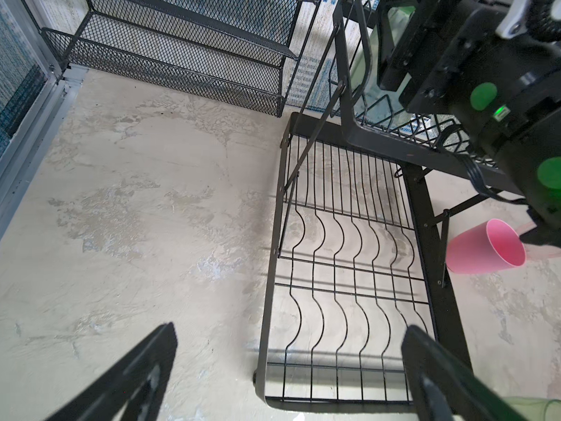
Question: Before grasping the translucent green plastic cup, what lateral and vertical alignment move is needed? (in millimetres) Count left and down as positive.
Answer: (-325, 272)

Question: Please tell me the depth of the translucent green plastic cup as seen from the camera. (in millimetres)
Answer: 306

